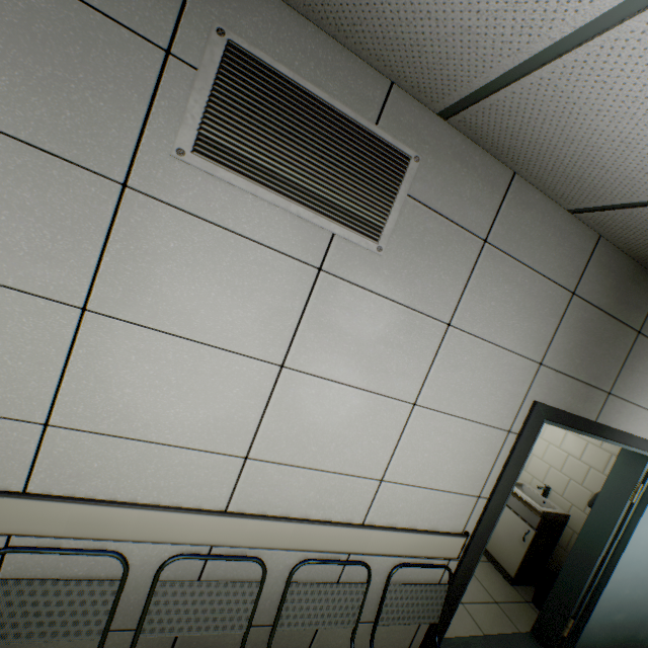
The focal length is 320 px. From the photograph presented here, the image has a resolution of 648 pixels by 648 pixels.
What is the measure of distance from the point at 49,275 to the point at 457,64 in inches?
65.6

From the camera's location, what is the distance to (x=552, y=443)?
4.20 metres

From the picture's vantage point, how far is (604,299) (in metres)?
2.16

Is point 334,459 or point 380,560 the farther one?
point 380,560

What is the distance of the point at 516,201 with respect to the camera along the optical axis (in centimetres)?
176

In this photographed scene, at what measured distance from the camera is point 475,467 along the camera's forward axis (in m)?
2.11

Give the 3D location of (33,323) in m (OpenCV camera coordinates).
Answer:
(-1.06, 0.00, 1.19)

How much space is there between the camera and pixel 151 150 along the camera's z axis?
119 centimetres

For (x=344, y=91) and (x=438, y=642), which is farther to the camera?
(x=438, y=642)

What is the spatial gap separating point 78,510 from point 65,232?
1.11 m

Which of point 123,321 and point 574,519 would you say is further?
point 574,519

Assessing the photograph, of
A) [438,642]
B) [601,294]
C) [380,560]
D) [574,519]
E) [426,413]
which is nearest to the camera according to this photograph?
[426,413]

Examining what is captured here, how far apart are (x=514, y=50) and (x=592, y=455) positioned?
4447 millimetres

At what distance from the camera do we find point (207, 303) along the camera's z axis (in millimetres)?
1364

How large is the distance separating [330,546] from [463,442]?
99 centimetres

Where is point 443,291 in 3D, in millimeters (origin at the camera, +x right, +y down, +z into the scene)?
(643, -176, 1735)

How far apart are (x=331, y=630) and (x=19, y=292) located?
8.07ft

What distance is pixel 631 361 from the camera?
7.90ft

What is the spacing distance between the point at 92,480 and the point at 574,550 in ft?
13.1

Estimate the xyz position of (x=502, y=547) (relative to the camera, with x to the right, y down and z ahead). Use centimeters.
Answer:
(215, 269, 390)

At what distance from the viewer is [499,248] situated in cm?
179

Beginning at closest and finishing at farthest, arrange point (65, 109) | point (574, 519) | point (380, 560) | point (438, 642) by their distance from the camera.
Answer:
point (65, 109), point (380, 560), point (438, 642), point (574, 519)

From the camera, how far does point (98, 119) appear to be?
1.12 meters
